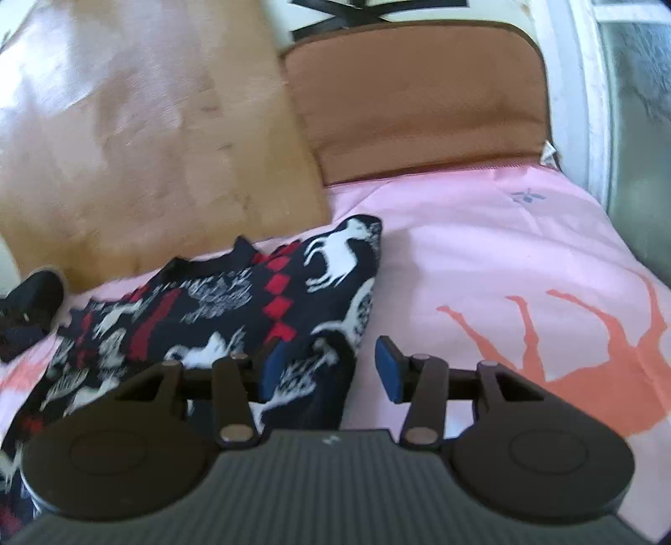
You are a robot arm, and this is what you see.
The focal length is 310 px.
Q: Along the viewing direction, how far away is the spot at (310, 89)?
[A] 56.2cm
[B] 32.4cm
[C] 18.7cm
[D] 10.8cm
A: B
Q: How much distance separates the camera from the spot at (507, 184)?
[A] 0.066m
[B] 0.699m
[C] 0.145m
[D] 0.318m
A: D
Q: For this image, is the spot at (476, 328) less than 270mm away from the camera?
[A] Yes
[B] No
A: A
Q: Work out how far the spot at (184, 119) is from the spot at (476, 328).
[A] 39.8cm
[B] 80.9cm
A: A
